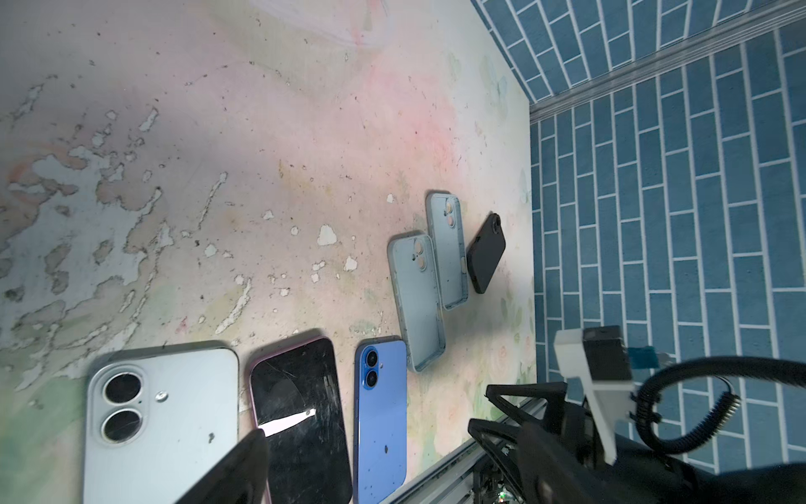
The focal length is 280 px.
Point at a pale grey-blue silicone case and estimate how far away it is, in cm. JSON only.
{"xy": [415, 287], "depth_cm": 35.0}
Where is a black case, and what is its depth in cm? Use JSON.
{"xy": [485, 250], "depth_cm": 48.5}
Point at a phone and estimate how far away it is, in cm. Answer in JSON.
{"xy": [379, 448], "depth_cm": 28.9}
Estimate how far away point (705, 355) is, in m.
0.561
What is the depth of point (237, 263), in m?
0.200
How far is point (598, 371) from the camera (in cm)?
19.1
